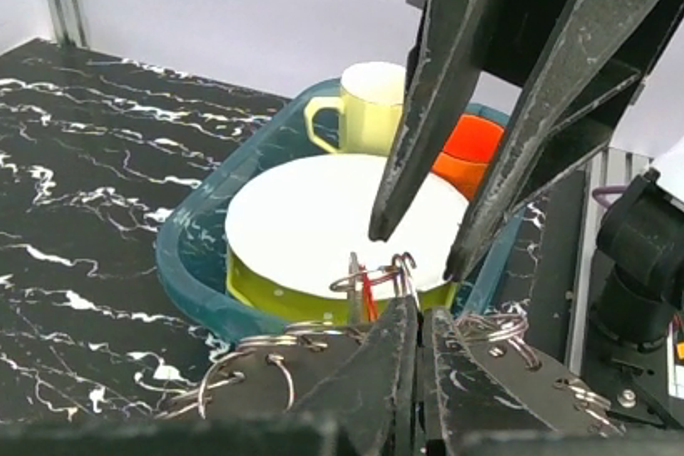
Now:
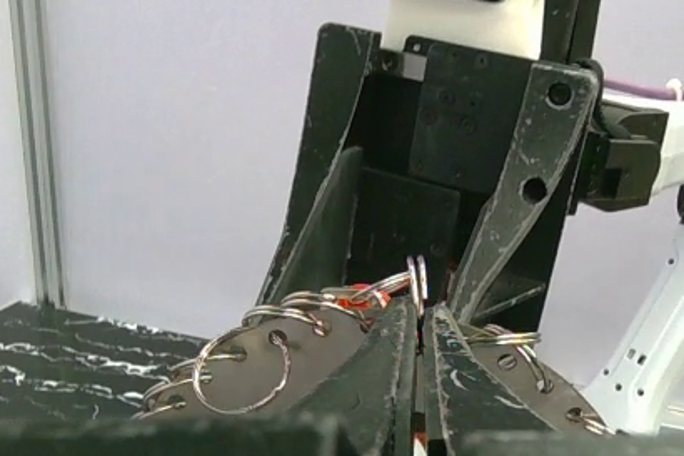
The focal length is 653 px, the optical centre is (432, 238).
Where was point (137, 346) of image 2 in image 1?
[166, 91]
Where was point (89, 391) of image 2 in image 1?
[118, 135]
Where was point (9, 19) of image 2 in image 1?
out of view
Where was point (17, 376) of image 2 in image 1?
[43, 117]
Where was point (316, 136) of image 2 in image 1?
moved
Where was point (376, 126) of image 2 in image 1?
moved
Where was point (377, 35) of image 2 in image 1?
out of view
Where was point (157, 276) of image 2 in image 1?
[182, 14]
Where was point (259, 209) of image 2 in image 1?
out of view
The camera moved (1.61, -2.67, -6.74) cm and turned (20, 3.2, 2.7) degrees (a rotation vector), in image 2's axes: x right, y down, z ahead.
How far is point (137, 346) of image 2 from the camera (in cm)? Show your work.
Match in image 1: (166, 91)
Lens distortion: small
With the camera's turn undone = (166, 91) rotated by (-20, -3.2, -2.7) degrees = (125, 335)
Shift in x = 125 - 137 = -12 px
Pixels from centre = 125 - 432 = -307 px
Depth = (focal length · move right - pixels from centre · move ahead) / shift = (653 · 1.61 - (-307) · (-6.74)) / (-12) = (1051.33 - 2069.18) / (-12) = -1017.85 / (-12) = 84.8 cm
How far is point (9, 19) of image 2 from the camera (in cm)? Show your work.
Match in image 1: out of view, so can't triangulate
Estimated depth ≈ 82.7 cm
